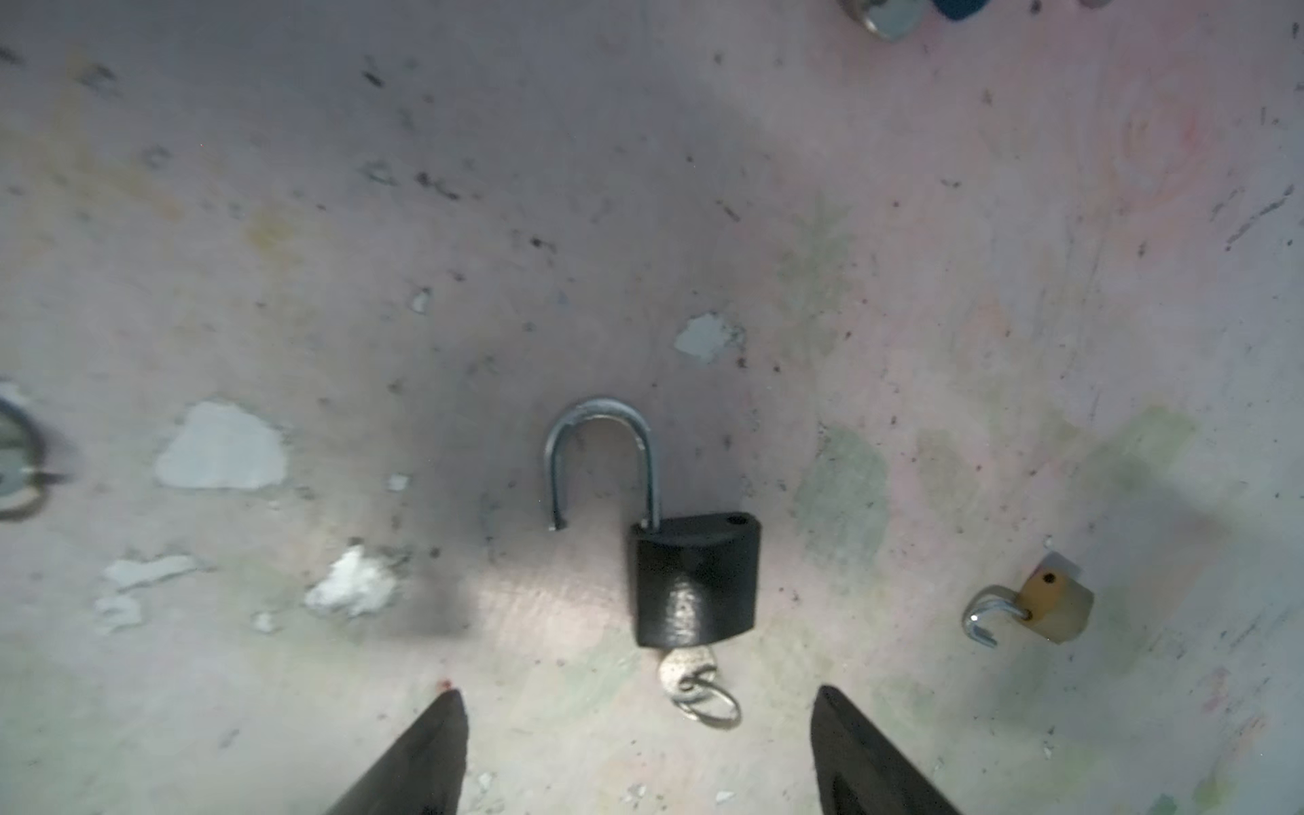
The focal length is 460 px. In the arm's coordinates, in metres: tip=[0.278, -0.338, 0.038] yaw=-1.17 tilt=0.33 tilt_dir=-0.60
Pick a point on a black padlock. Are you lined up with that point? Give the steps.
Black padlock: at (695, 555)
Spot straight below the gripper: (599, 621)
Gap right in the image ~ 0.020 m
Gap up in the image ~ 0.022 m
Image right, in the arm's axes = (cos(yaw), sin(yaw)) = (cos(-1.17), sin(-1.17)) = (0.390, -0.921)
Image up, in the arm's axes = (-sin(yaw), cos(yaw)) = (0.921, 0.390)
Move = gap right * image right + gap up * image up = 0.020 * (0.390, -0.921) + 0.022 * (0.921, 0.390) = (0.028, -0.010) m
New position = tip + move = (0.278, -0.338) + (0.028, -0.010) = (0.306, -0.348) m
Length of the move = sqrt(0.028**2 + (-0.010)**2) = 0.030 m
Lined up (within 0.02 m)? 0.030 >= 0.02, so no
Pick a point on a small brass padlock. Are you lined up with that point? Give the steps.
Small brass padlock: at (1053, 601)
Spot straight below the gripper: (599, 621)
Gap right in the image ~ 0.150 m
Gap up in the image ~ -0.013 m (as if seen from straight overhead; perspective puts the point's pixel above the landing spot)
Image right, in the arm's axes = (cos(yaw), sin(yaw)) = (cos(-1.17), sin(-1.17)) = (0.390, -0.921)
Image up, in the arm's axes = (-sin(yaw), cos(yaw)) = (0.921, 0.390)
Move = gap right * image right + gap up * image up = 0.150 * (0.390, -0.921) + (-0.013) * (0.921, 0.390) = (0.047, -0.143) m
New position = tip + move = (0.278, -0.338) + (0.047, -0.143) = (0.325, -0.481) m
Length of the move = sqrt(0.047**2 + (-0.143)**2) = 0.151 m
Lined up (within 0.02 m)? 0.151 >= 0.02, so no
